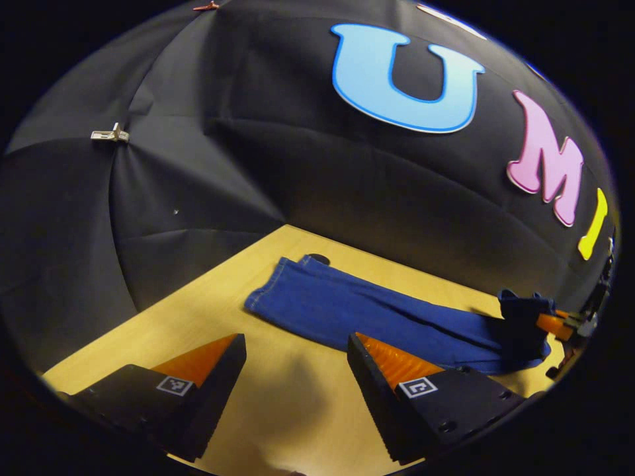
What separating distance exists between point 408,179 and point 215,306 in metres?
0.423

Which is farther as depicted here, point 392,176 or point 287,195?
point 287,195

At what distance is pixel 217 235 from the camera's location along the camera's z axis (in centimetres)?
58.1

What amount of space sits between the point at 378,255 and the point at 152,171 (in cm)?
65.9

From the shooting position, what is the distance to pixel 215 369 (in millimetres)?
83

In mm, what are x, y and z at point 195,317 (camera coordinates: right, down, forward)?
(-151, 114, 216)

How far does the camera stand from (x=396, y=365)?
0.095m

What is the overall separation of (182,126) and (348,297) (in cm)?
59.2

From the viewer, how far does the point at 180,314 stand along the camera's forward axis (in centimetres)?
21.0

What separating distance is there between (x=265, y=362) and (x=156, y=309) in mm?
159

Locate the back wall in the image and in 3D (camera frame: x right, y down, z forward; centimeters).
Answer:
(372, 198), at (12.1, -9.8, 44.7)

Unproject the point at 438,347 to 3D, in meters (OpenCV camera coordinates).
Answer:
(0.205, 0.201, 0.263)

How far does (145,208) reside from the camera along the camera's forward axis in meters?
0.428

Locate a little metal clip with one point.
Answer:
(109, 135)

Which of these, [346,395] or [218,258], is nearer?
[346,395]

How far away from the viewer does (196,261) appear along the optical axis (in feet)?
1.833

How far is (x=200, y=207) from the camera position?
0.522 metres

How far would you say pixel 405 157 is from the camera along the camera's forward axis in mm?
358
